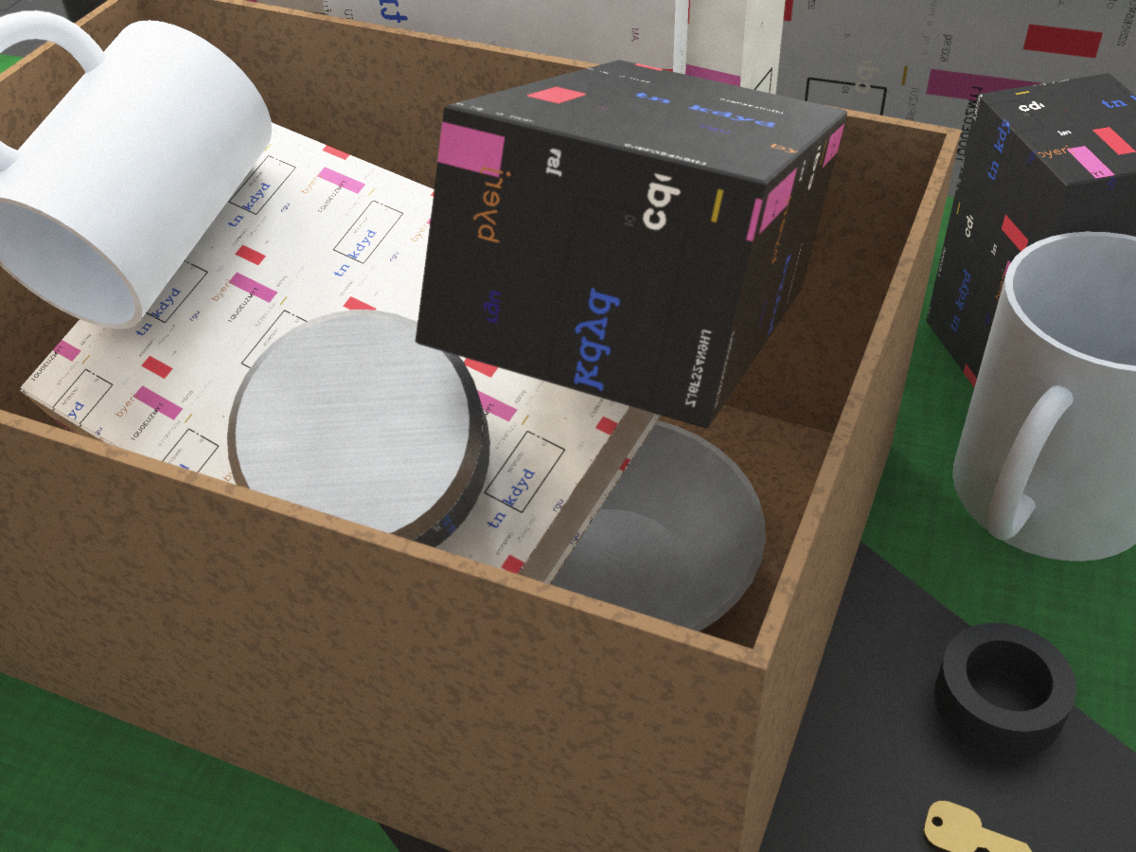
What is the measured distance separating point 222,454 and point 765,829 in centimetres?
24.3

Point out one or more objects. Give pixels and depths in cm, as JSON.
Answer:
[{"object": "key", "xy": [964, 831], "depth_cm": 44.2}]

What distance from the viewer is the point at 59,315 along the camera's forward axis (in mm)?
580

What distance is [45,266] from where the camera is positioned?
0.493 meters

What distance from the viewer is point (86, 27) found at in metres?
0.549

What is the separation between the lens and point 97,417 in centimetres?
48.4

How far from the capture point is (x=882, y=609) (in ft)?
1.696

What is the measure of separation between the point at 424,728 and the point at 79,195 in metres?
0.224

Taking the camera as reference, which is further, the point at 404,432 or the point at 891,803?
the point at 891,803

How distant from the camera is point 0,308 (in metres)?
0.544

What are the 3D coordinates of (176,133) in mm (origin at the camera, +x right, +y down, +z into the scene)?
(-147, -110, 464)

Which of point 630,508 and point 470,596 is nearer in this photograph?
point 470,596

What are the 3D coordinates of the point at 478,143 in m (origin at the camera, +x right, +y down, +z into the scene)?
(-0.024, -0.077, 0.338)

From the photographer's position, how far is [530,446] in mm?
438

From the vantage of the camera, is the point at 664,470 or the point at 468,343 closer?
the point at 468,343

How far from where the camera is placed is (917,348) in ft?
2.079

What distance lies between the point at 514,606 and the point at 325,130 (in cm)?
34.0

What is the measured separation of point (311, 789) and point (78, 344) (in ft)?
0.669
